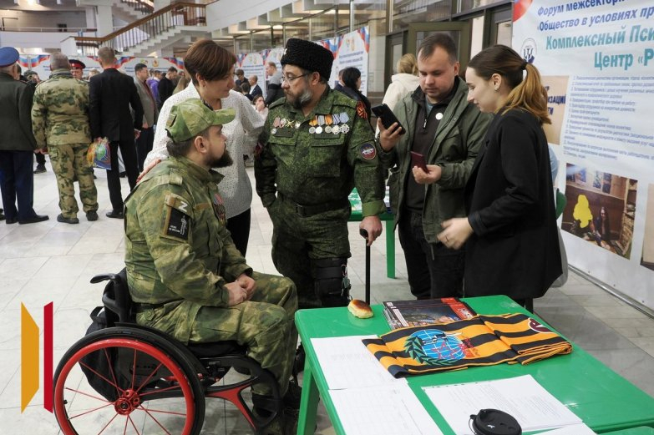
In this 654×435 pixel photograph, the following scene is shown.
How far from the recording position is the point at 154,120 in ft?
22.7

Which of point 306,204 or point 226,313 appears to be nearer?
point 226,313

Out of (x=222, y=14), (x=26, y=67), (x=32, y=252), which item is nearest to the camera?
(x=32, y=252)

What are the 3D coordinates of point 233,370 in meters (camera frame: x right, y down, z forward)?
(-0.45, 0.74, 2.52)

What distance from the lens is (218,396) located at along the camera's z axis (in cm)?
178

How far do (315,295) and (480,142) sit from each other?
40.3 inches

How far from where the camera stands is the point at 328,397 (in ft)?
3.67

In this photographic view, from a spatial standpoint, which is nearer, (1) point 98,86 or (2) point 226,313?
(2) point 226,313

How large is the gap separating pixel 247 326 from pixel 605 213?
2.62m

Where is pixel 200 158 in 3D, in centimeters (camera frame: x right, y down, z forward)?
(-45, -21, 185)

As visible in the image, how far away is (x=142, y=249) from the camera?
1759 millimetres

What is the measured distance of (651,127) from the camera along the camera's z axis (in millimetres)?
2893

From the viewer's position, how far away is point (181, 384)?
5.48ft

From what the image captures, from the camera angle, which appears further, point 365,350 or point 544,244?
point 544,244

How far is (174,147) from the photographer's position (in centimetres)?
184

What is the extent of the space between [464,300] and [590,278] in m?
2.45

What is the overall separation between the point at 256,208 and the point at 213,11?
555 inches

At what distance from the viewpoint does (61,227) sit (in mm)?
4988

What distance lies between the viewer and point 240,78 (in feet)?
32.3

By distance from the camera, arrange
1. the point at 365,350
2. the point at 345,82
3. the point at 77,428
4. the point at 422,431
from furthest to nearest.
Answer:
1. the point at 345,82
2. the point at 77,428
3. the point at 365,350
4. the point at 422,431

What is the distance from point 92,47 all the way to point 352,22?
13.3m

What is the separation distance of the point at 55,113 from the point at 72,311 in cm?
247

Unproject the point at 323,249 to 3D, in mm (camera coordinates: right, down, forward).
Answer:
(-15, 138, 2279)
